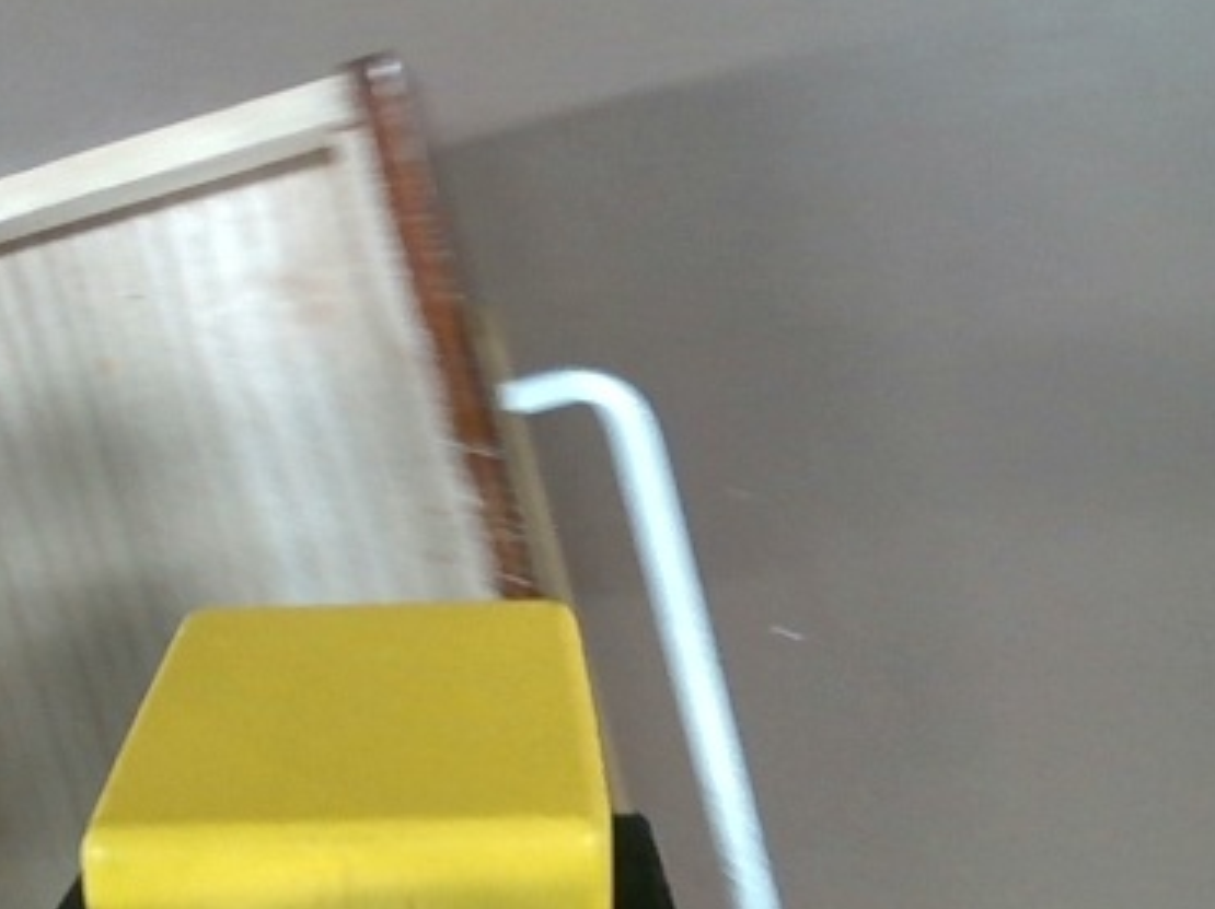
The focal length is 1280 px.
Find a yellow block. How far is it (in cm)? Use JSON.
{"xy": [346, 861], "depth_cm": 11.6}
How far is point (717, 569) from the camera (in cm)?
46.3
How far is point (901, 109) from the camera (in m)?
0.42
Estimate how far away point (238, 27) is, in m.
0.45
